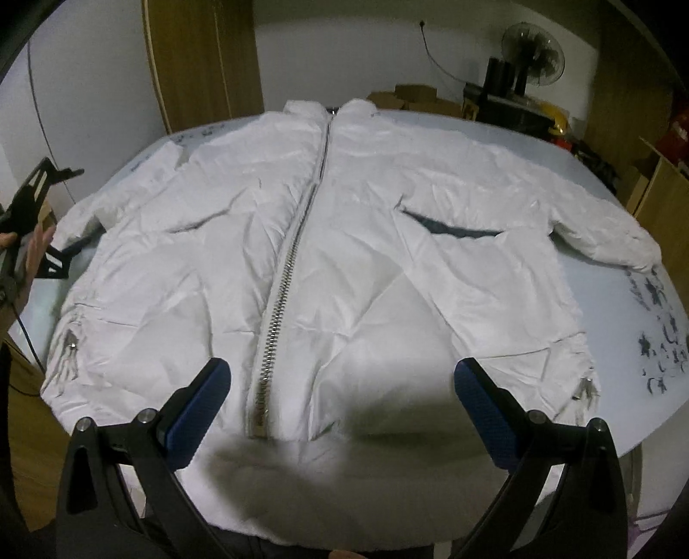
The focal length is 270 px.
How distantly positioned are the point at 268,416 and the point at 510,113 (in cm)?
170.5

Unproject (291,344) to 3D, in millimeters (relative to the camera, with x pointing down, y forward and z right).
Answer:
(38, 168, -37)

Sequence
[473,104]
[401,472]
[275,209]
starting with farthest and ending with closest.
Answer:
1. [473,104]
2. [275,209]
3. [401,472]

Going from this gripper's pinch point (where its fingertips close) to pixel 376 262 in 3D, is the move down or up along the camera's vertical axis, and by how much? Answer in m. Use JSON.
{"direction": "up", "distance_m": 0.057}

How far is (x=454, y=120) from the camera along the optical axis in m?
0.57

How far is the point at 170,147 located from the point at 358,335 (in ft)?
1.87

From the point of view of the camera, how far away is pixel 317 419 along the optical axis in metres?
0.14

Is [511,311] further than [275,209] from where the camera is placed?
No

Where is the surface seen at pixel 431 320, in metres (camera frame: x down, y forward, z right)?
(0.024, 0.177, 0.058)

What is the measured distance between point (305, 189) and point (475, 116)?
1.45 m

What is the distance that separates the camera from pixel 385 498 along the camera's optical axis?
0.349ft

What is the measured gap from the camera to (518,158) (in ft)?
1.29

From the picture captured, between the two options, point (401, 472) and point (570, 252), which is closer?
point (401, 472)

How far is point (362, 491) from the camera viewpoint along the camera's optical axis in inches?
4.33

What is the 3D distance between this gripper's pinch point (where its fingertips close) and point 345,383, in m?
0.03

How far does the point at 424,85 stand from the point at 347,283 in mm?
1666

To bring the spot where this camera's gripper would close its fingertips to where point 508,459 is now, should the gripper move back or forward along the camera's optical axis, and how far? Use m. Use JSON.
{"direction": "back", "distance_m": 0.071}

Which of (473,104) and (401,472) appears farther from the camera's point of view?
(473,104)

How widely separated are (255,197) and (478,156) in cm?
37.7

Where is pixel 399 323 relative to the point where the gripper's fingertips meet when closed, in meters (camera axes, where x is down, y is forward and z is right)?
(-0.011, 0.046, 0.034)

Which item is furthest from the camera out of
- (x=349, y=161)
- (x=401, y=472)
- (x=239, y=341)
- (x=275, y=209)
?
(x=349, y=161)

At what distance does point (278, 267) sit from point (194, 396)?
15.9cm

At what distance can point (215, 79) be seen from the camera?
2.860 feet

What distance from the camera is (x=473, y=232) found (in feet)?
0.86

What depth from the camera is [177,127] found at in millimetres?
735

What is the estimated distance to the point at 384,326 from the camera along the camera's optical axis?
0.17 meters

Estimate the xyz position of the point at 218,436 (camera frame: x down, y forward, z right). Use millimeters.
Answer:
(95, 132, -81)
